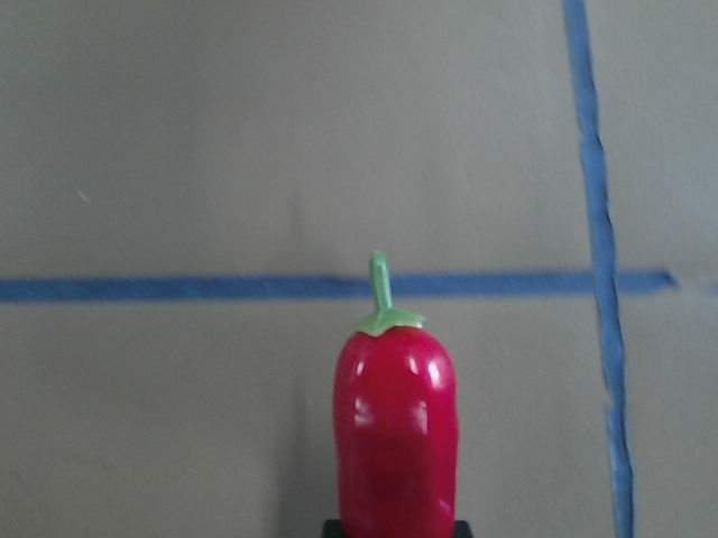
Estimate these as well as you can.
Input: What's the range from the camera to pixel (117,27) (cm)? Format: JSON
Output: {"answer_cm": 22.4}
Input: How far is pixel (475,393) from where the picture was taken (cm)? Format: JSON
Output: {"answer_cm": 20.4}
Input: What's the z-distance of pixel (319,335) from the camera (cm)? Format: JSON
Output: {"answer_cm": 20.7}
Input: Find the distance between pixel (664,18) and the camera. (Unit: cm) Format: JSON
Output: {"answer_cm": 22.5}
